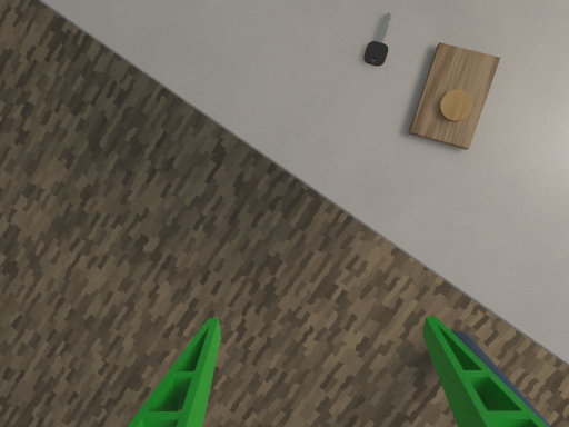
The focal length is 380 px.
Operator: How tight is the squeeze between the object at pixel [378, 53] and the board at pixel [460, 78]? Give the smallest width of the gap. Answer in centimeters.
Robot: about 4.4 centimeters
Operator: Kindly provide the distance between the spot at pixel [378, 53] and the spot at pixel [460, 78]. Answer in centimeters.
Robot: about 8.3 centimeters
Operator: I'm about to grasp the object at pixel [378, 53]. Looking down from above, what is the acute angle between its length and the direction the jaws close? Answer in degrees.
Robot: about 71 deg
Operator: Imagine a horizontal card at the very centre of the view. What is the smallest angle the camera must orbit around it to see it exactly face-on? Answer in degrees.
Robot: about 9 deg
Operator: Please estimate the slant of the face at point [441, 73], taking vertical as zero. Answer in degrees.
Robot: about 90 deg
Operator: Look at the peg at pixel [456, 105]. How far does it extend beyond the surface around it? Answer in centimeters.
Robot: about 0.6 centimeters
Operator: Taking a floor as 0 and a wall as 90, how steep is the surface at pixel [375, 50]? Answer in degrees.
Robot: about 0 deg
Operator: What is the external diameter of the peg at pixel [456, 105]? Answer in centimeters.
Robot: about 2.9 centimeters
